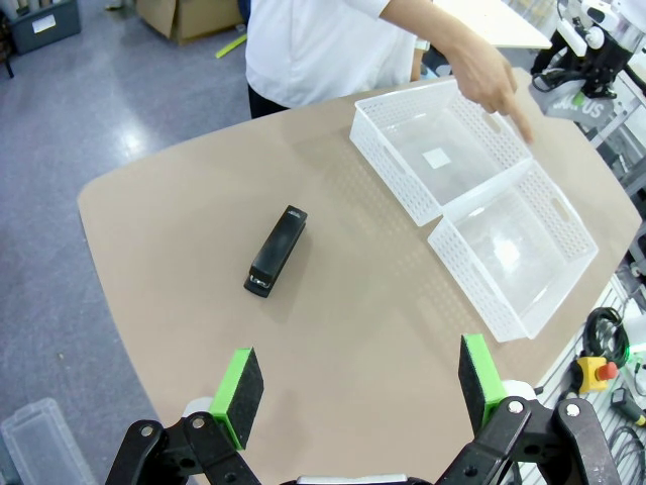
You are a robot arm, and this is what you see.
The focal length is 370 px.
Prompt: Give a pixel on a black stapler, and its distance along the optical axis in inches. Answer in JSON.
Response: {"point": [278, 252], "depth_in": 16.5}

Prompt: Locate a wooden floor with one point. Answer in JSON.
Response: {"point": null}

